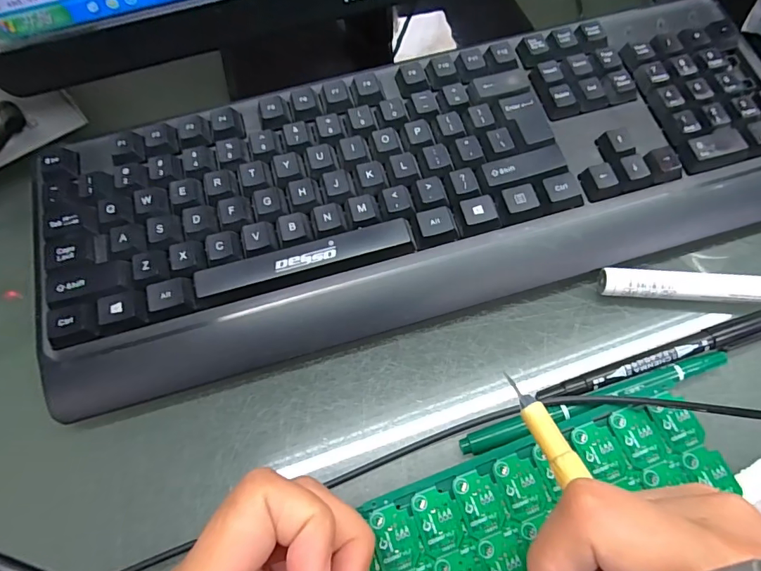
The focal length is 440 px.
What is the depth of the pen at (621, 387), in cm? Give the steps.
Edge pixels: (460, 448), (727, 359)
Physical span across the line of sight ≈ 13.5 cm
Span in pixels = sqrt((727 - 460)^2 + (448 - 359)^2) = 281 px
Depth = focal length * physical span / span in pixels = 440 * 13.5 / 281 = 21.1 cm
